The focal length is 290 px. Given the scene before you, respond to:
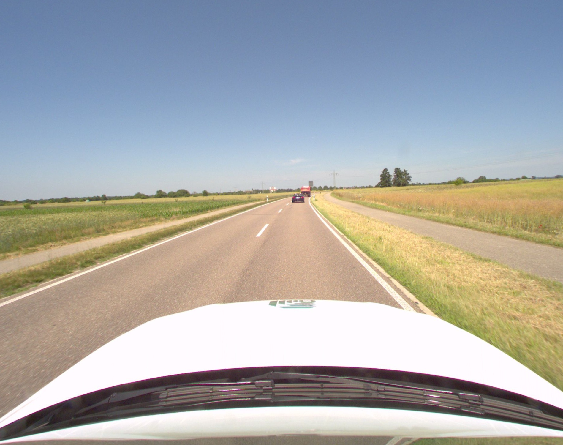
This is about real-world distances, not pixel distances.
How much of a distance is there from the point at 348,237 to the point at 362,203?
90.2 ft

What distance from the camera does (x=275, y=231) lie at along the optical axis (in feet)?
37.3

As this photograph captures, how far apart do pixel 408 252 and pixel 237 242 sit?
16.2ft

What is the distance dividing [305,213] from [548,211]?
13.0 metres

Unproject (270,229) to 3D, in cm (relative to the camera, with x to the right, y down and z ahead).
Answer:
(-46, 25, 1202)

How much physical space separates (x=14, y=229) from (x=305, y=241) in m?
12.8

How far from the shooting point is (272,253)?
7384 mm

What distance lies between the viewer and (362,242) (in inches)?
330

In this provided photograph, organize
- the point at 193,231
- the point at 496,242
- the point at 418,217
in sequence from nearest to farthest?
the point at 496,242, the point at 193,231, the point at 418,217

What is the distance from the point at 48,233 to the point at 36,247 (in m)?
2.14

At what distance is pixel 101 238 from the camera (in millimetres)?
14905

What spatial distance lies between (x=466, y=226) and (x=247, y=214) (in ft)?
44.3

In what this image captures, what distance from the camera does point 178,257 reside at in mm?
7058

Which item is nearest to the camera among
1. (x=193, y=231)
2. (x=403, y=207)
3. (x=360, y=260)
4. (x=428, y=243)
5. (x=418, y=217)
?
(x=360, y=260)

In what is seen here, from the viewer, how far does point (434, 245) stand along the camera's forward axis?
330 inches

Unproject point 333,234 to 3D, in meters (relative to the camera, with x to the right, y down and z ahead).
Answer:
(1.89, 0.40, 10.41)

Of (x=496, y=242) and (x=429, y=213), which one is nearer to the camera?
(x=496, y=242)

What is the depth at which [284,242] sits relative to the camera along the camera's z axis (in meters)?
8.87

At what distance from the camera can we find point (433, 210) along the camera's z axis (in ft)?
62.4

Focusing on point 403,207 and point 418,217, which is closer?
point 418,217

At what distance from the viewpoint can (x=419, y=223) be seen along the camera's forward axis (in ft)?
50.4

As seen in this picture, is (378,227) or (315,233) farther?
(378,227)

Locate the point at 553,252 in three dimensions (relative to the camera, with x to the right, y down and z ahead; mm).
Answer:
(7380, 796, 7757)
